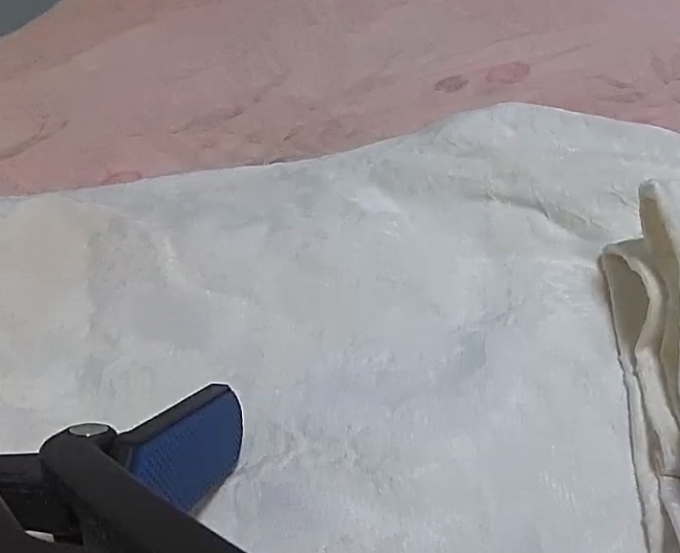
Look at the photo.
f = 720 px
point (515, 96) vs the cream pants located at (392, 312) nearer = The cream pants located at (392, 312).
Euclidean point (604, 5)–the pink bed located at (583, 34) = 6.3cm.
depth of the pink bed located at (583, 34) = 36.9cm.
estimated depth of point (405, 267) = 18.8cm.
